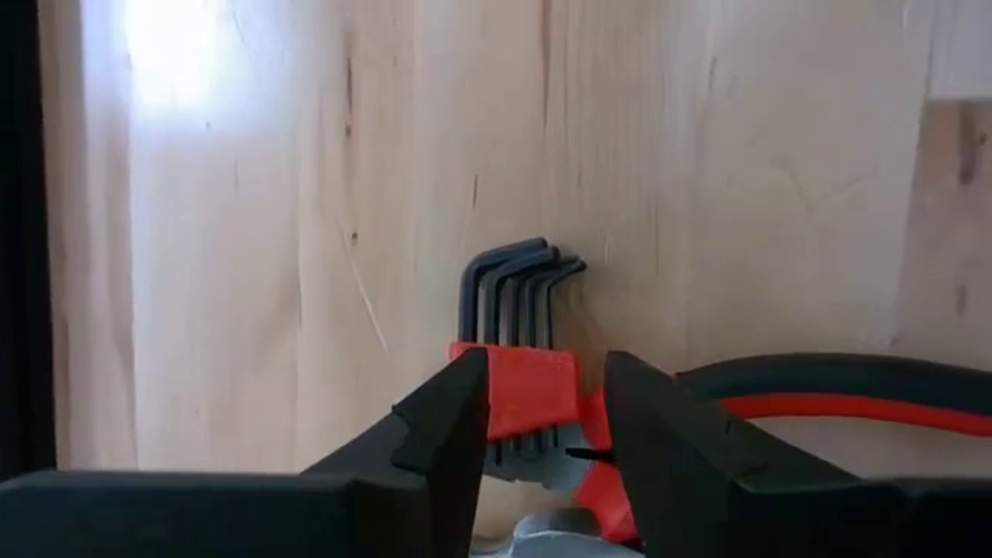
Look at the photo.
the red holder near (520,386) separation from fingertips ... 0.021 m.
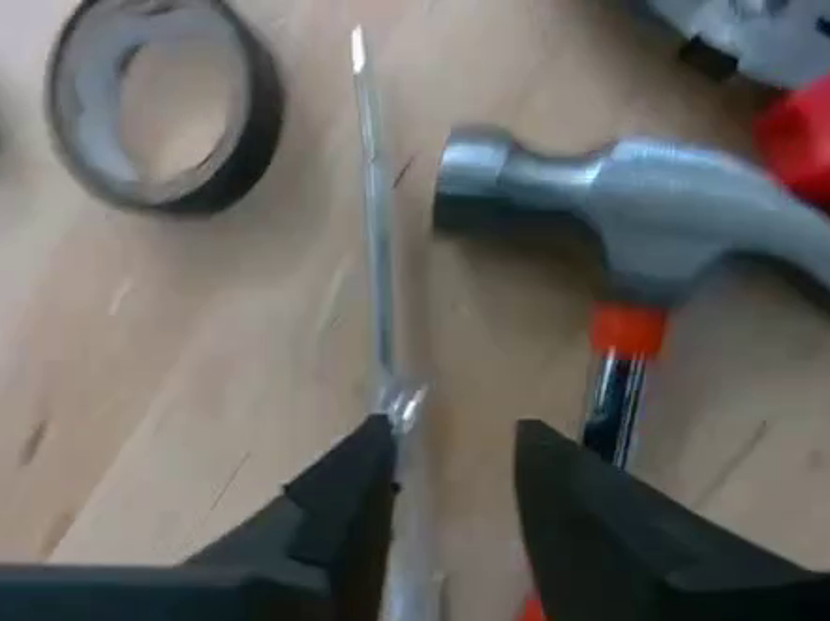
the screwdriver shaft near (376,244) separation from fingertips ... 0.042 m.
